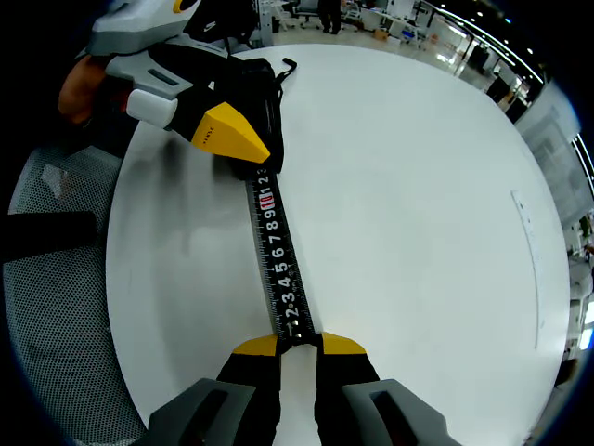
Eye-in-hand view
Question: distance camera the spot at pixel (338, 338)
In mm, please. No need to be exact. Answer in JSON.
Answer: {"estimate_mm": 93}

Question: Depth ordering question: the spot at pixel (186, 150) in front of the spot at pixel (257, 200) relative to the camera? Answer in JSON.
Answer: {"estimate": false}

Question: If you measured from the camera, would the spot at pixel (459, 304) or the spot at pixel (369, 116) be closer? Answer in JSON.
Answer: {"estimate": "spot at pixel (459, 304)"}

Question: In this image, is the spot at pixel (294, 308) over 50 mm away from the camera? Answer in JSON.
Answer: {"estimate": true}

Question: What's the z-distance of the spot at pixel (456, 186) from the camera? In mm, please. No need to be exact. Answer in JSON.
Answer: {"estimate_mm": 166}

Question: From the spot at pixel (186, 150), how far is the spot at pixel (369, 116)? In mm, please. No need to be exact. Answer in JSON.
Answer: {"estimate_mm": 211}

